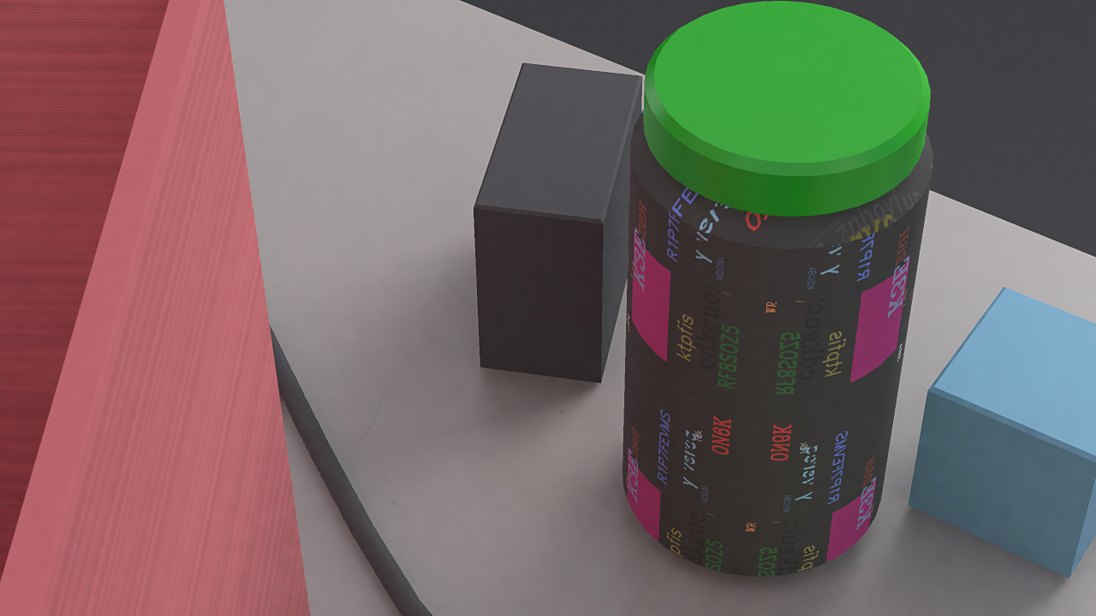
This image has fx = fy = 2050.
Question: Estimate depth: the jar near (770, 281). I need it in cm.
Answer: 45 cm

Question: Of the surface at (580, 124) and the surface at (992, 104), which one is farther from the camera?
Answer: The surface at (992, 104)

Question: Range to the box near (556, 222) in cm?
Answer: 54 cm

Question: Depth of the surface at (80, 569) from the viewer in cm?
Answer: 26 cm

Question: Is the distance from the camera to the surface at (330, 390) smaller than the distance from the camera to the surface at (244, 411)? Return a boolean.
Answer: False

